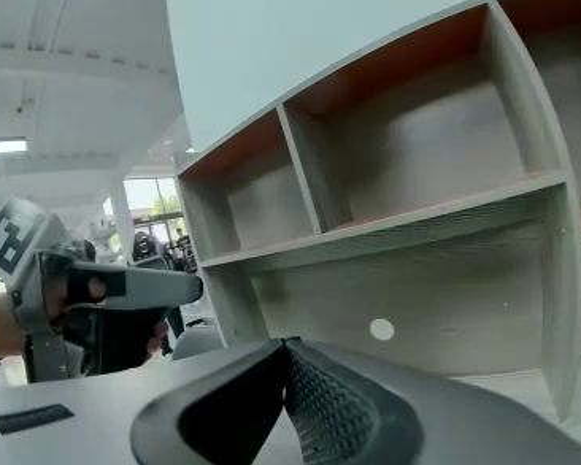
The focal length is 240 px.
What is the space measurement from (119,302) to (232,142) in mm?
340

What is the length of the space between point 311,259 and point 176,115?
2955mm

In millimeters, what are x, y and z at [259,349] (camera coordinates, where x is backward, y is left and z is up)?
(-97, 13, -51)

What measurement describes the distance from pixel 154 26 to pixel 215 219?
199.7cm

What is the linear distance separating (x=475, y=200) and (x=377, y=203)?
0.197 m

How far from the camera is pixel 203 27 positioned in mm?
558

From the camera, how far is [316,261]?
490 mm

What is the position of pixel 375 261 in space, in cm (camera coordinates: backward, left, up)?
(-43.3, -15.9, -5.5)

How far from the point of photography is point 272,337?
0.623 meters

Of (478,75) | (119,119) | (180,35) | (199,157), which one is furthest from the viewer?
(119,119)

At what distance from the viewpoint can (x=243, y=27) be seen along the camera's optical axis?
483 millimetres

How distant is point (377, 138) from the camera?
388 millimetres

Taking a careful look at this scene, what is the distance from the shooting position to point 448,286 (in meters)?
0.368

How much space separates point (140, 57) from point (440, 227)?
257.1cm

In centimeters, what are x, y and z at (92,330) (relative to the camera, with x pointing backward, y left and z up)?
(-15.5, 16.0, -8.3)

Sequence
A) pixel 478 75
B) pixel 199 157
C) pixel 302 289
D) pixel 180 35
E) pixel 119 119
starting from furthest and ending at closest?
pixel 119 119 → pixel 180 35 → pixel 302 289 → pixel 199 157 → pixel 478 75

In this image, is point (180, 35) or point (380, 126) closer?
point (380, 126)

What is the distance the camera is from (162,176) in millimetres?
3887

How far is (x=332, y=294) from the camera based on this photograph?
0.501m

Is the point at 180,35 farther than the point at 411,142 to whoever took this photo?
Yes

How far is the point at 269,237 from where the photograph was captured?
1.845 ft

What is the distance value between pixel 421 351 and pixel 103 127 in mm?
3585
